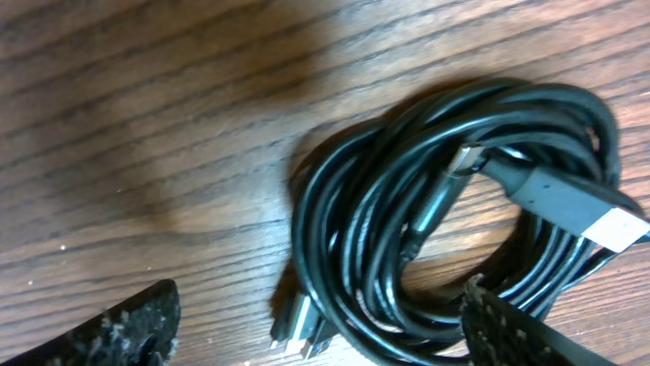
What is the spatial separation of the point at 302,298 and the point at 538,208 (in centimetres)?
8.0

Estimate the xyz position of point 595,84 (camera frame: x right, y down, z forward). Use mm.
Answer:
(87, -32, 105)

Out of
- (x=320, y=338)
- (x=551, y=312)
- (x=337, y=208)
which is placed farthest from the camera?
(x=551, y=312)

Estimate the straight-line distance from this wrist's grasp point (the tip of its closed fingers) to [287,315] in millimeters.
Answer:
35

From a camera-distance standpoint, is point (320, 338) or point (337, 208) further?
point (320, 338)

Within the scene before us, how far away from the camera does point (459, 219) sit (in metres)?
0.124

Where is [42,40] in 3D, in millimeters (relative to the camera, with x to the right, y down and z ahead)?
(-69, -35, 79)

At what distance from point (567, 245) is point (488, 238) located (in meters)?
0.026

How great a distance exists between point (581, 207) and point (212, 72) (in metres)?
0.111

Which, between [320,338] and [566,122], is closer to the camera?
[566,122]

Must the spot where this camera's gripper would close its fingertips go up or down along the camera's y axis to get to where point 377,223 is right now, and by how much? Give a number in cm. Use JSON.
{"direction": "up", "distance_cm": 2.2}

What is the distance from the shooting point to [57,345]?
0.194 ft

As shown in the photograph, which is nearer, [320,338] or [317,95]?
[317,95]

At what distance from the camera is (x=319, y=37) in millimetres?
87

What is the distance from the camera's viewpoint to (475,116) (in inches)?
3.23

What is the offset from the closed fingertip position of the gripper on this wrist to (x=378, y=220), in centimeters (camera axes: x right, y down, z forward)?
(1.6, -2.3, 0.0)

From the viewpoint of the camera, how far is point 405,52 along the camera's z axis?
3.62 inches

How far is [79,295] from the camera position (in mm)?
117

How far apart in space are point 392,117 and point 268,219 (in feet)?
0.172

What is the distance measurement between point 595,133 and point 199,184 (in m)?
0.123

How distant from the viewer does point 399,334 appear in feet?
0.405

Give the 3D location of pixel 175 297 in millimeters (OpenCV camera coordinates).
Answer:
(-43, 33, 95)

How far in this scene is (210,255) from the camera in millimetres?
116

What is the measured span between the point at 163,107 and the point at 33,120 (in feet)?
0.111

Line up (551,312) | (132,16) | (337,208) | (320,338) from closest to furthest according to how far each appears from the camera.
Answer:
(132,16), (337,208), (320,338), (551,312)

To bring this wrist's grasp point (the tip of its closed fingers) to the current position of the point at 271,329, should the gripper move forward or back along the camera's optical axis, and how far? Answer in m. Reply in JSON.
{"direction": "forward", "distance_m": 0.042}

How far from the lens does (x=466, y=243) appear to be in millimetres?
130
